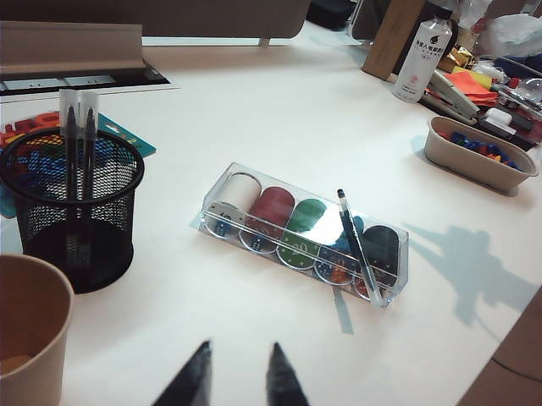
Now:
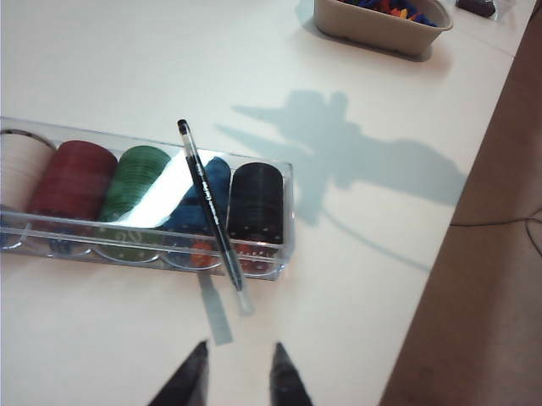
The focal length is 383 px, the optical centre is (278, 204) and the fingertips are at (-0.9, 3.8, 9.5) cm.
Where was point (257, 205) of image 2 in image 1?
[384, 249]
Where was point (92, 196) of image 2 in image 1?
[285, 218]
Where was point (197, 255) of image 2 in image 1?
[337, 272]
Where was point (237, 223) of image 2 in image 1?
[369, 257]
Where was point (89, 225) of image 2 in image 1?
[284, 231]
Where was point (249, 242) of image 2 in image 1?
[378, 268]
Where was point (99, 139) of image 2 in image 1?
[291, 188]
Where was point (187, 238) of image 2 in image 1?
[338, 256]
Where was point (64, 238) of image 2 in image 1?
[264, 237]
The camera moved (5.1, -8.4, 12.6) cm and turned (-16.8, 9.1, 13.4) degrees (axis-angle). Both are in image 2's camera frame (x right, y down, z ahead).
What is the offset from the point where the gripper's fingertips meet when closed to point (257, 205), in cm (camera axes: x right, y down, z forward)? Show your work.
Same point in image 1: (384, 249)
Lens distortion: small
With the camera's turn undone = (384, 249) rotated by (16.8, -9.1, -13.4) degrees = (316, 118)
Disparity in y = 118 - 205 = -87 px
Pixels from centre = 118 - 204 = -86 px
Depth = (focal length * move down - pixels from centre * move ahead) / disparity = (383 * (-8.4) - (-86) * 12.6) / (-87) = (-3217.2 - (-1083.6)) / (-87) = -2133.6 / (-87) = 24.5 cm
Right of the camera = (x - centre x) * depth / focal length = (257 - 278) * 24.5 / 383 = -1.3 cm
Down from the camera = (y - centre y) * depth / focal length = (205 - 204) * 24.5 / 383 = 0.1 cm
Offset = (right, down, depth) - fingertips = (-1.3, 0.1, 24.5) - (-0.9, 3.8, 9.5) = (-0.4, -3.7, 15.0) cm
Between the fingers? no
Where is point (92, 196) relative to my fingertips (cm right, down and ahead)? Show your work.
Same point in image 1: (285, 218)
Lens distortion: small
With the camera's turn undone = (285, 218) rotated by (16.8, -9.1, -13.4) degrees = (213, 109)
Disparity in x = 213 - 92 = 121 px
Pixels from centre = 213 - 278 = -65 px
Depth = (focal length * move right - pixels from centre * move ahead) / disparity = (383 * 5.1 - (-65) * 12.6) / 121 = (1953.3 - (-819)) / 121 = 2772.3 / 121 = 22.9 cm
Right of the camera = (x - centre x) * depth / focal length = (92 - 278) * 22.9 / 383 = -11.1 cm
Down from the camera = (y - centre y) * depth / focal length = (196 - 204) * 22.9 / 383 = -0.5 cm
Offset = (right, down, depth) - fingertips = (-11.1, -0.5, 22.9) - (-0.9, 3.8, 9.5) = (-10.2, -4.3, 13.4) cm
Between the fingers? no
